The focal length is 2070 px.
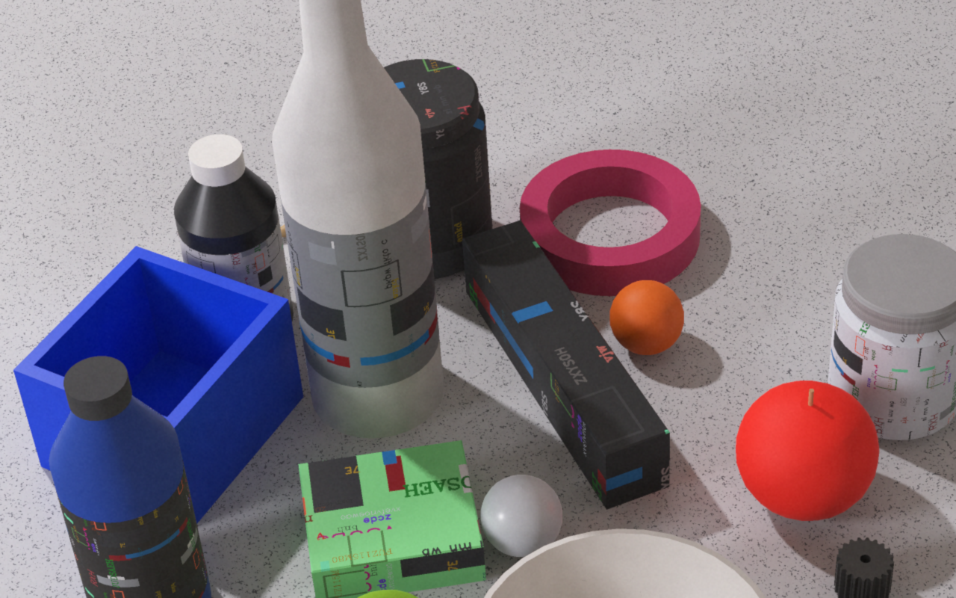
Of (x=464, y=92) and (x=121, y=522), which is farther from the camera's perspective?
(x=464, y=92)

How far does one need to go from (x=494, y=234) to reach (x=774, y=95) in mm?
261

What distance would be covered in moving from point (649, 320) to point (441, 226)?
14.0 centimetres

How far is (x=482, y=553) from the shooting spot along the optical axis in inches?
41.75

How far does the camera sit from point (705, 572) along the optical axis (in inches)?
40.52

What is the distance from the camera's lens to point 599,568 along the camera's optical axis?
104.3cm

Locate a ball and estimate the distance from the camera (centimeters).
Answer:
[647, 317], 116.3 centimeters

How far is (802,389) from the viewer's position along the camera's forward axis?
1072 millimetres

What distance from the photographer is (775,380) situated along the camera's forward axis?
1.172 meters

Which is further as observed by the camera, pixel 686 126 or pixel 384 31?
pixel 384 31

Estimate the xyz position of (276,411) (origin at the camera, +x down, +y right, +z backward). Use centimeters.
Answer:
(6.3, -11.3, -115.9)

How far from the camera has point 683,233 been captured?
1233 millimetres

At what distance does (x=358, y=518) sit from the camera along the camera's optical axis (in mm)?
1075

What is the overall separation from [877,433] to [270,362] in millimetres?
333

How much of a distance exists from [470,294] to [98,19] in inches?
16.16

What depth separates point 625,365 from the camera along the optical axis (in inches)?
46.74

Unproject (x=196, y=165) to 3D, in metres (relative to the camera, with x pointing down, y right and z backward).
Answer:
(-0.073, -0.155, -1.141)

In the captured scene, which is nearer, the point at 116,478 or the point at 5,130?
the point at 116,478
